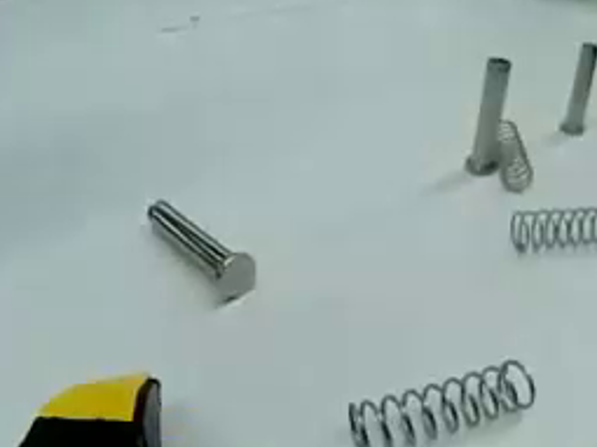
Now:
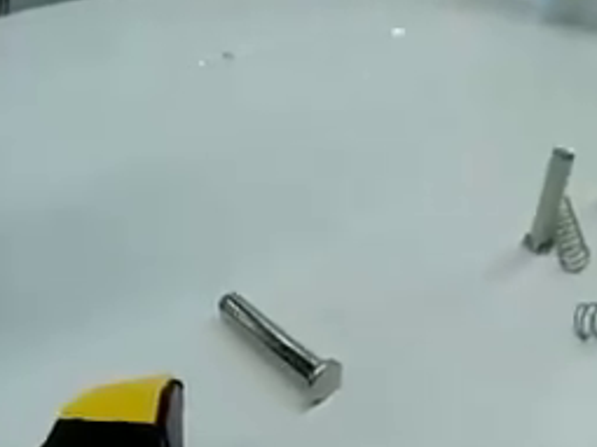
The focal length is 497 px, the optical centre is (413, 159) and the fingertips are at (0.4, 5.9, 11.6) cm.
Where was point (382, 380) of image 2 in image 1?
[303, 284]
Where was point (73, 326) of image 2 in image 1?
[21, 243]
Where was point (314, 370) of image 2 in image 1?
[224, 262]
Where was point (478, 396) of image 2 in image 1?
[399, 298]
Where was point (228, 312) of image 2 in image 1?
[156, 219]
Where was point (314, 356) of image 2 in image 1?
[227, 250]
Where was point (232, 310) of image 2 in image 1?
[160, 217]
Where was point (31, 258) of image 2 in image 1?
out of view
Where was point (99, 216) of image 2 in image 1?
[59, 153]
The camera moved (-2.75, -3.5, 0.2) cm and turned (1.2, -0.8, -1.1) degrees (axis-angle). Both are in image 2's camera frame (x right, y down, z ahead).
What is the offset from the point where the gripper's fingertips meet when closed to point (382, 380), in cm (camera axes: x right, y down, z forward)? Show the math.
In image 1: (303, 284)
Lens distortion: too large to triangulate
Depth ≈ 17.4 cm
Right of the camera ≈ -1.2 cm
Down from the camera ≈ 8.3 cm
From the fingertips = (right, down, depth) - fingertips = (-1.2, 8.3, 17.4) - (0.4, 5.9, 11.6) = (-1.6, 2.4, 5.8) cm
Would closing now pinch that exact spot? no
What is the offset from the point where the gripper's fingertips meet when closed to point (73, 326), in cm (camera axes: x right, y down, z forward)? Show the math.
In image 1: (21, 243)
Lens distortion: too large to triangulate
Depth ≈ 16.9 cm
Right of the camera ≈ -14.7 cm
Down from the camera ≈ 7.2 cm
From the fingertips = (right, down, depth) - fingertips = (-14.7, 7.2, 16.9) - (0.4, 5.9, 11.6) = (-15.1, 1.3, 5.3) cm
Would closing now pinch that exact spot? no
